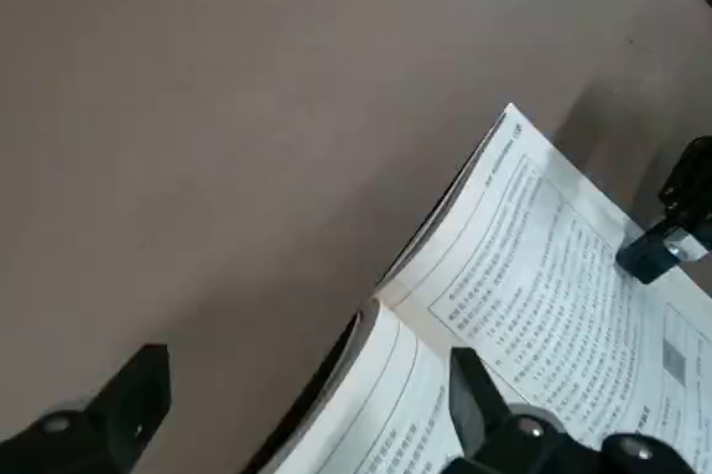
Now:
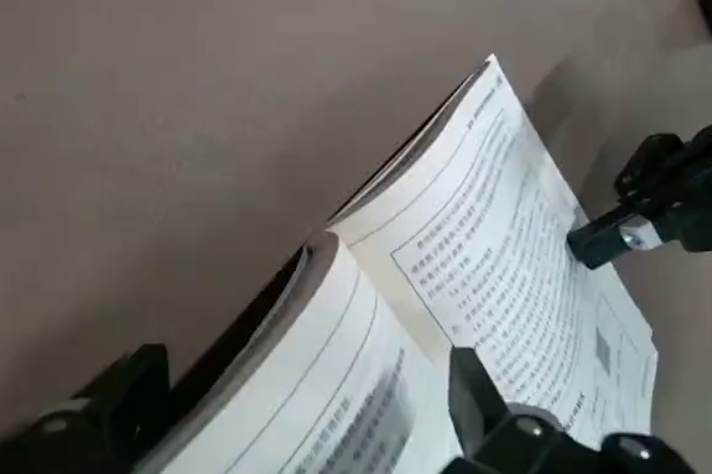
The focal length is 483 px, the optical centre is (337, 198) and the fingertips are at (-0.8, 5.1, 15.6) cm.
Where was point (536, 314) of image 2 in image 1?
[580, 339]
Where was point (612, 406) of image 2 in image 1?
[690, 416]
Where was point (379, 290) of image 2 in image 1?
[420, 337]
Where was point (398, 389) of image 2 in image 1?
[440, 418]
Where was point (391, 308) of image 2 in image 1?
[432, 350]
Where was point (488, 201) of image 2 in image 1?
[514, 246]
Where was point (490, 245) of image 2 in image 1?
[521, 285]
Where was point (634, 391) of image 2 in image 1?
out of view
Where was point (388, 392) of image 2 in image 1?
[430, 421]
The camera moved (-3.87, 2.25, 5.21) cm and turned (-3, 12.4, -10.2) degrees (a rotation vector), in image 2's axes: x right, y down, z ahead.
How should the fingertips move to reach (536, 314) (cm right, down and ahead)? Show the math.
Same point in image 1: (580, 339)
Lens distortion: small
Corrected for the turn = (580, 339) rotated by (3, -12.4, 10.2) degrees = (435, 331)
Shift in x = 435 − 536 = -101 px
Pixels from centre = 435 − 337 = 98 px
Depth = (focal length × move right − pixels from centre × move ahead) / shift = (483 × (-3.87) − 98 × 5.21) / (-101) = (-1869.21 − 510.58) / (-101) = -2379.79 / (-101) = 23.6 cm
Right of the camera = (x − centre x) × depth / focal length = (536 − 337) × 23.6 / 483 = 9.7 cm
Down from the camera = (y − centre y) × depth / focal length = (314 − 198) × 23.6 / 483 = 5.7 cm
Offset = (right, down, depth) − fingertips = (9.7, 5.7, 23.6) − (-0.8, 5.1, 15.6) = (10.5, 0.6, 8.0) cm
Between the fingers? no
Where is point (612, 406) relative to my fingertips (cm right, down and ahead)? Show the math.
Same point in image 1: (690, 416)
Lens distortion: small
Corrected for the turn = (690, 416) rotated by (3, -12.4, 10.2) degrees = (510, 407)
Shift in x = 510 − 612 = -102 px
Pixels from centre = 510 − 337 = 173 px
Depth = (focal length × move right − pixels from centre × move ahead) / shift = (483 × (-3.87) − 173 × 5.21) / (-102) = (-1869.21 − 901.33) / (-102) = -2770.54 / (-102) = 27.2 cm
Right of the camera ≈ 15.7 cm
Down from the camera ≈ 11.9 cm
Offset = (right, down, depth) − fingertips = (15.7, 11.9, 27.2) − (-0.8, 5.1, 15.6) = (16.5, 6.8, 11.6) cm
Between the fingers? no
